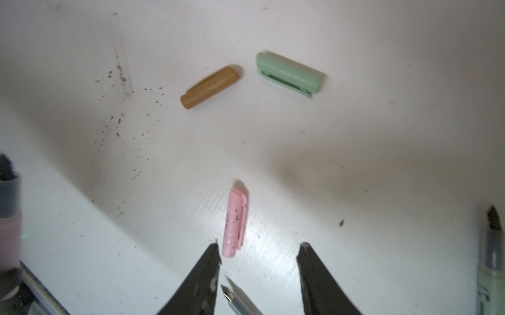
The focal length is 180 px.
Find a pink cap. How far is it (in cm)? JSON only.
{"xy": [235, 220], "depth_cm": 16.4}
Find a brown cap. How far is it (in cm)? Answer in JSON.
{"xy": [210, 87], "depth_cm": 15.9}
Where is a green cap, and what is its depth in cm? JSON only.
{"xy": [289, 73], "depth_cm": 14.4}
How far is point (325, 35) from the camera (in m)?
0.147
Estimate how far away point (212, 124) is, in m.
0.170
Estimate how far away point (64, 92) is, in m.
0.209
